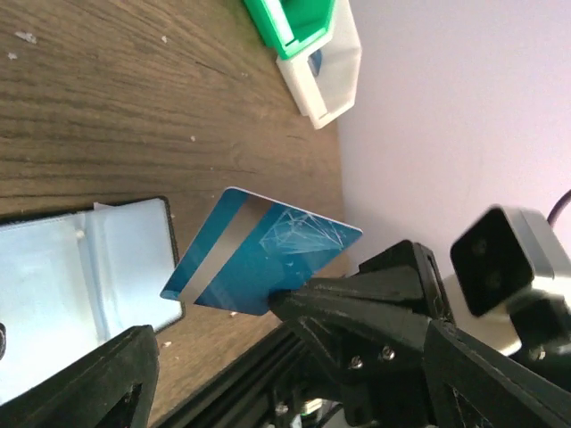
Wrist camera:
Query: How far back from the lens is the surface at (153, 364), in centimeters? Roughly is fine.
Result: 9
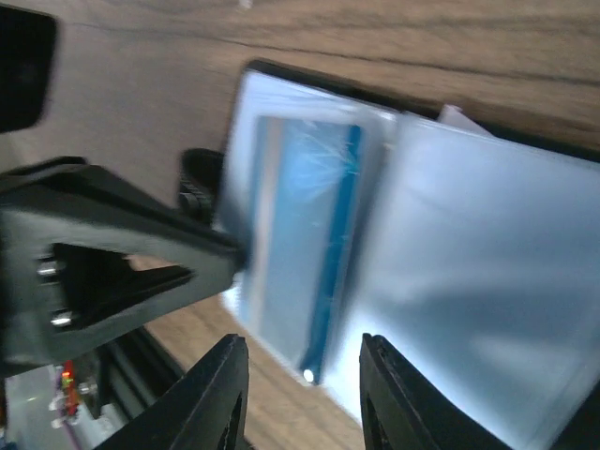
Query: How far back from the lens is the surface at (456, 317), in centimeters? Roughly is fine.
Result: 9
